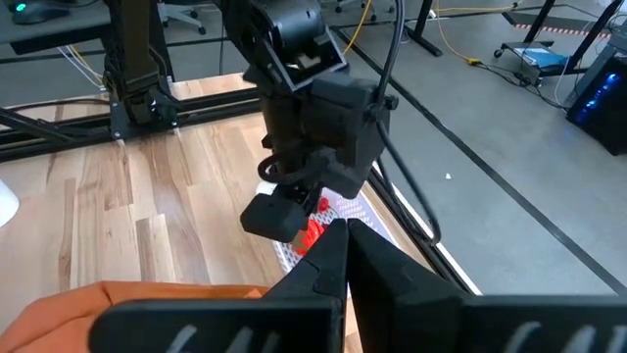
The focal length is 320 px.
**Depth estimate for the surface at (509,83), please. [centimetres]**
It's 278.7 centimetres away.

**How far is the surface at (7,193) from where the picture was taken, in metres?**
0.489 metres from the camera.

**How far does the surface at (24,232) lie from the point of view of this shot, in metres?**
Somewhere near 0.478 metres.

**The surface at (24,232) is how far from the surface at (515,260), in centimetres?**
~178.4 centimetres

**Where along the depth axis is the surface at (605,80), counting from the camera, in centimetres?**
About 221.4 centimetres from the camera.

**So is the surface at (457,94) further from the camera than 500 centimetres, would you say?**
no

